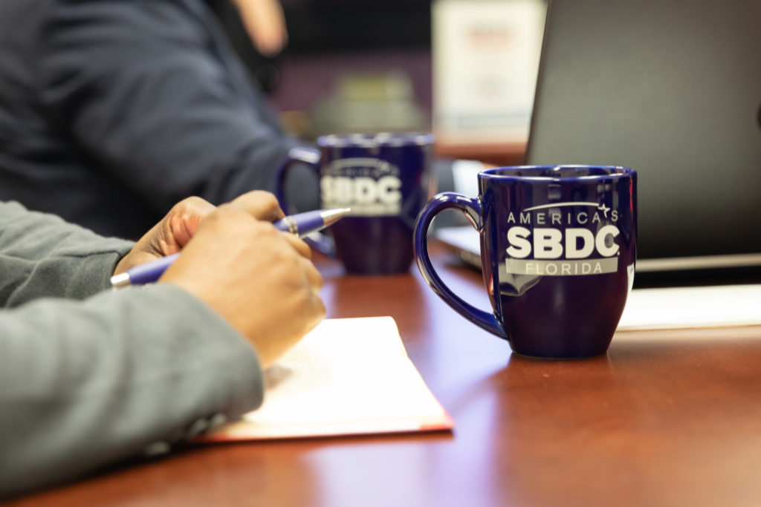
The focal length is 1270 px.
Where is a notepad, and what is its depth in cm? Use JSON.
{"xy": [341, 387], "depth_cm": 63.2}
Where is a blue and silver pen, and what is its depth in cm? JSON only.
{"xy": [282, 223], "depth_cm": 71.7}
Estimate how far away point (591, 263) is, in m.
0.67
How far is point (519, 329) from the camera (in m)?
0.70
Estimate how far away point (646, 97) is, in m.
0.82
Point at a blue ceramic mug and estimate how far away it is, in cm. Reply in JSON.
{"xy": [546, 254], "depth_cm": 67.1}
